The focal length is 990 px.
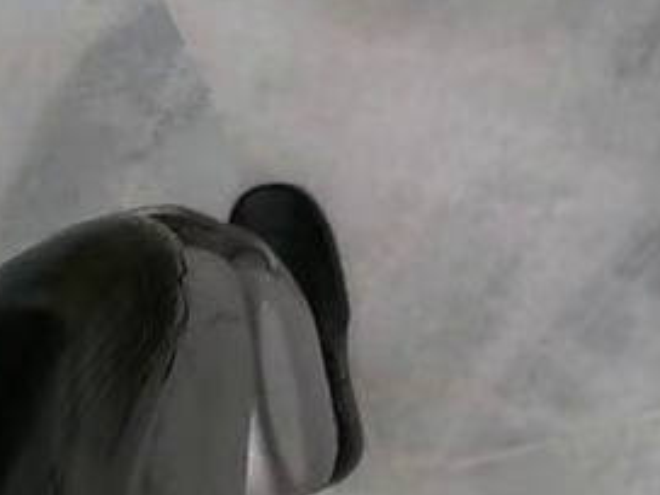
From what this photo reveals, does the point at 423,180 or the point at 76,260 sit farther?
the point at 423,180

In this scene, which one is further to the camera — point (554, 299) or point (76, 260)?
point (554, 299)

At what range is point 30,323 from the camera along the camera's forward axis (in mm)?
73

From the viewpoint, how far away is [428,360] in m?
0.633

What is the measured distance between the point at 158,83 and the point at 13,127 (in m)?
0.099

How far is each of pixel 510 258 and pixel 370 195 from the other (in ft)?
0.321

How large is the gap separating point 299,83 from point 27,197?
19.0 cm

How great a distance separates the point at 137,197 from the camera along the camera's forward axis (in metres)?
0.639

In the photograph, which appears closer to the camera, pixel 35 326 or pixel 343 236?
pixel 35 326

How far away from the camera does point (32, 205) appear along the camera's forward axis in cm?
64.4

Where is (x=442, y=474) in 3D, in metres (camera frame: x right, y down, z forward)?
(0.075, 0.146, 0.639)

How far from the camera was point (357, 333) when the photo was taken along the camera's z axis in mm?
635

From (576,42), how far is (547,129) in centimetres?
5.7

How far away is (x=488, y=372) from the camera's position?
24.81 inches

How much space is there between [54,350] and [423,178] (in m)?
0.560

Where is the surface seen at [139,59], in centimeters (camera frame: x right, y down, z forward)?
(-11.9, -12.0, 63.1)

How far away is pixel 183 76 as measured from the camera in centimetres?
63.0

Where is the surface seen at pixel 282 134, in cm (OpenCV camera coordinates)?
(-2.8, -7.2, 62.7)

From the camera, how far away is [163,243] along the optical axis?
9.8 centimetres

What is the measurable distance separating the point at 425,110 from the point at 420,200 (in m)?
0.056

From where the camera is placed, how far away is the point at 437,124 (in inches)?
24.37
